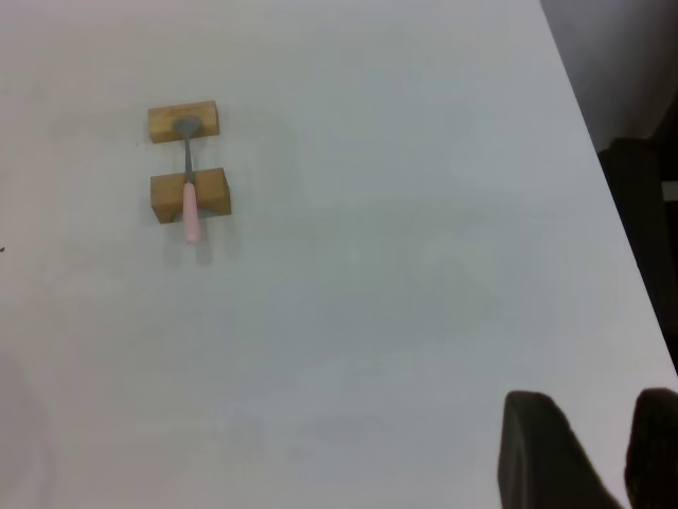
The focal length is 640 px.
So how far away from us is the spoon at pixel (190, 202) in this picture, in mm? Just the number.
518
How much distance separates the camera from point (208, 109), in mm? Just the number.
587
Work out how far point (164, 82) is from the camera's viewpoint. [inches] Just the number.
24.4
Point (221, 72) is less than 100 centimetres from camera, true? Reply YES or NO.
YES
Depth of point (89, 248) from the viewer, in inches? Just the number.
21.0
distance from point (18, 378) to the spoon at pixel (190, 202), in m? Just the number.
0.182
